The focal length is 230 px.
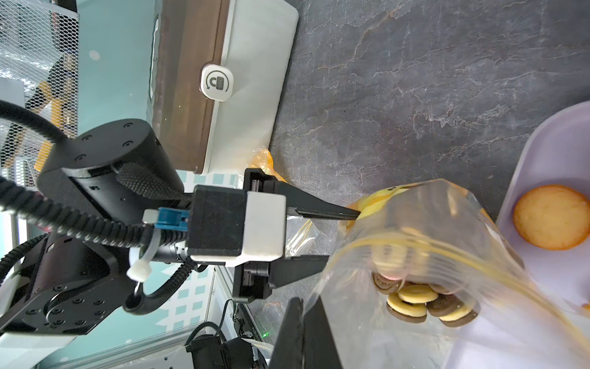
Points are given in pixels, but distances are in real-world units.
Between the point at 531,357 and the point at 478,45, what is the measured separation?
244 millimetres

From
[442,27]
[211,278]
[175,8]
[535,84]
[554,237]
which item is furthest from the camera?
[211,278]

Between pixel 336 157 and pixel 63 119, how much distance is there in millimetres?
417

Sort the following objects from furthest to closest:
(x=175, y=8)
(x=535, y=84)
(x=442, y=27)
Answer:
(x=175, y=8), (x=442, y=27), (x=535, y=84)

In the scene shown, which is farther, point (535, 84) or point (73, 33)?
point (73, 33)

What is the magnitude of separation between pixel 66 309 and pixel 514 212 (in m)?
0.368

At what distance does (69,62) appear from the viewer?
1.126 feet

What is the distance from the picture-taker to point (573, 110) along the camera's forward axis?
0.512 ft

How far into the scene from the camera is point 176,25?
1.103 ft

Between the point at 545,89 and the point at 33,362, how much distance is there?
0.496m

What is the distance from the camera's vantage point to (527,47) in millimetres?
181

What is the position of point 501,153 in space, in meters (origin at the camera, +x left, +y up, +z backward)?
(-0.176, 0.024, -0.191)

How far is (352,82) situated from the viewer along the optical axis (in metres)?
0.328

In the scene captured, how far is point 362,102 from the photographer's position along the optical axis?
0.312m

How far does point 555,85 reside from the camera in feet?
0.549

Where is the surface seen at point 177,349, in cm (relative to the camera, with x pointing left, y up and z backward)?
(21.1, -27.6, -42.4)

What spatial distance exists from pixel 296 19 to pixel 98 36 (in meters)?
0.376

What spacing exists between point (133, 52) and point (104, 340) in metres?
0.724

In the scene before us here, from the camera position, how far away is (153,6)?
0.468 metres

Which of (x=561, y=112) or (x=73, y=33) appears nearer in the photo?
(x=561, y=112)

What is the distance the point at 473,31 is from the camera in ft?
0.692

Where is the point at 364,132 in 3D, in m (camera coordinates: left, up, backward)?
(-0.094, 0.065, -0.307)

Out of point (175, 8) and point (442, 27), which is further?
point (175, 8)
